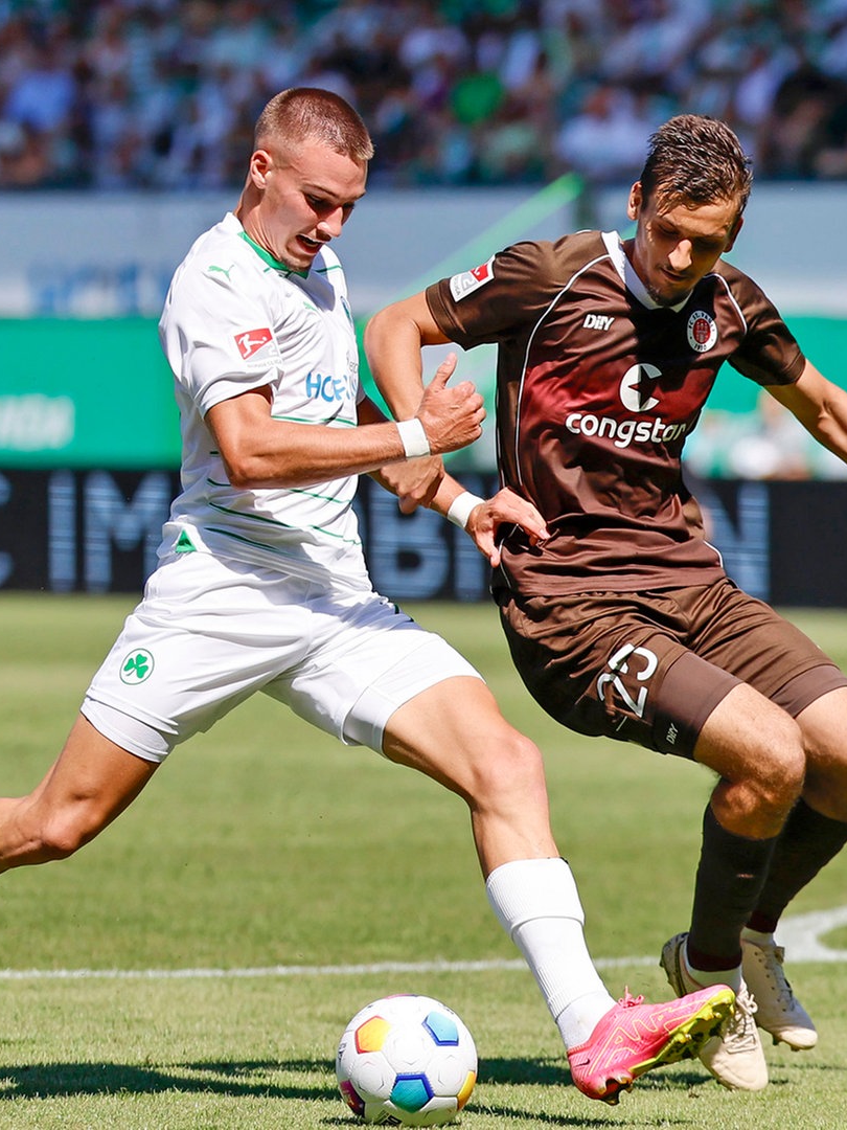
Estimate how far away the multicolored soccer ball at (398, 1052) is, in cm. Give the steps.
Endpoints: (335, 1060), (477, 1060)
Physical size ≈ 27.2 cm
Size in the image = 477 - 335 = 142 px
Focal length ≈ 5080 px
Distance from the camera = focal length * physical size / size in the image = 5080 * 27.2 / 142 = 973.1 cm
